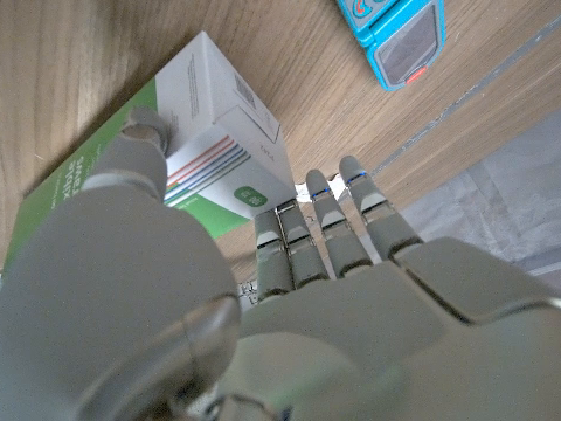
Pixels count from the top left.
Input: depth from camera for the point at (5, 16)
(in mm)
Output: 121 millimeters
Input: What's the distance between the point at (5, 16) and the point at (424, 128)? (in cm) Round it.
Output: 38 centimeters
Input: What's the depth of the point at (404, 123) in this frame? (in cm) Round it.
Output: 31 centimeters
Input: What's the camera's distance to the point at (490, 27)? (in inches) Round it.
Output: 9 inches
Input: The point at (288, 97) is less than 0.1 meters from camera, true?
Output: no
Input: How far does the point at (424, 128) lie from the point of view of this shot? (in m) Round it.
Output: 0.34 meters
